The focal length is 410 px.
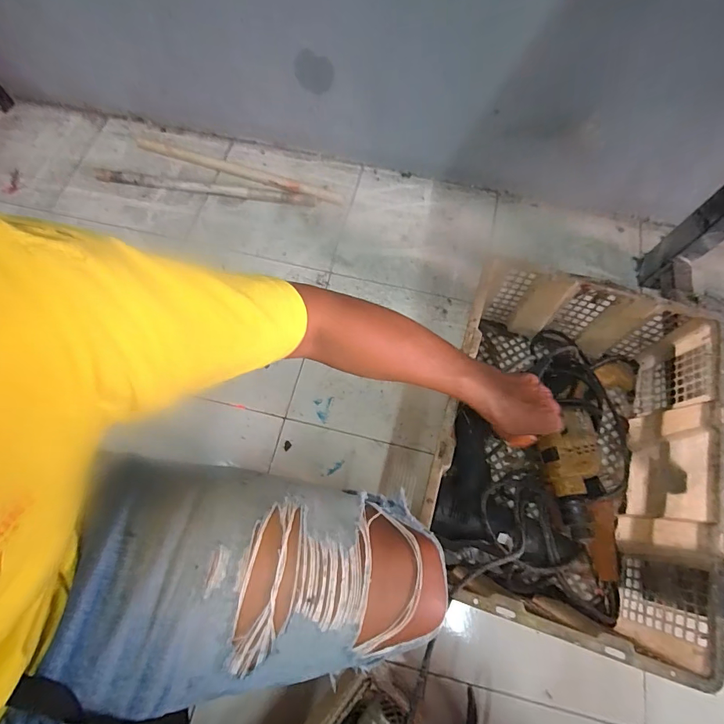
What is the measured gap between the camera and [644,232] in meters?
0.837

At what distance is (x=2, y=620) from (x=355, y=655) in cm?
25.9

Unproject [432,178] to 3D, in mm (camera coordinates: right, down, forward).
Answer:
(151, -391, 870)

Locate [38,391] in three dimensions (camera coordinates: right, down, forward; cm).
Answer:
(-15.3, 1.4, 19.3)

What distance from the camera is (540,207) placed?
849mm

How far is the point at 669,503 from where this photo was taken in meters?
0.565

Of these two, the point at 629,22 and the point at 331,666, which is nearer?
the point at 331,666

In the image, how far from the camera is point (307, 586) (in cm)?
34.2

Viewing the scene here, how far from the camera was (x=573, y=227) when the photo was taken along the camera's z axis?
82.5 cm

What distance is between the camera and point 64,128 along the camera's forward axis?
89.7 centimetres

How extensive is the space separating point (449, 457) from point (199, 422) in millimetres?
415

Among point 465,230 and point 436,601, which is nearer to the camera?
point 436,601

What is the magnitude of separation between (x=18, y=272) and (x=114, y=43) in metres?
0.967

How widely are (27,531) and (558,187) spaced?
0.947m

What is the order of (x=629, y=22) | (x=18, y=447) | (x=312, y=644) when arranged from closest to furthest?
(x=18, y=447) → (x=312, y=644) → (x=629, y=22)

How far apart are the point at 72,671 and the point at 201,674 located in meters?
0.094

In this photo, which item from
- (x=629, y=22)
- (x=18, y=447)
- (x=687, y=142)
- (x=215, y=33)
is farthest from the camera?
(x=215, y=33)

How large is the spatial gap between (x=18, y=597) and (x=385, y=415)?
51.2 cm

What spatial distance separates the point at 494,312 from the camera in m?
0.748

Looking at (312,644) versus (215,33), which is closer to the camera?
(312,644)

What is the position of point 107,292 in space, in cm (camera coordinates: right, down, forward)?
(-13.3, -3.6, 21.3)

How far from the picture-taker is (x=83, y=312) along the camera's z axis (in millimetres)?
202

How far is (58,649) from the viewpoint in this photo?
11.98 inches
